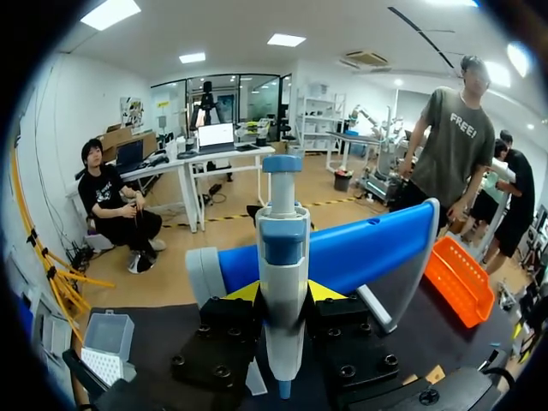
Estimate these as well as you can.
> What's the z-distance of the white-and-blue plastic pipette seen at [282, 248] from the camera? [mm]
77
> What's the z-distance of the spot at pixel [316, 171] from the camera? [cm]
332.1
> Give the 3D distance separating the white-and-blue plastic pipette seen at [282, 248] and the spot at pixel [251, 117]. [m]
5.836
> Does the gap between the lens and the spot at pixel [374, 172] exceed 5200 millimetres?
No.
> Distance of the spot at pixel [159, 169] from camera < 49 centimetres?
No.
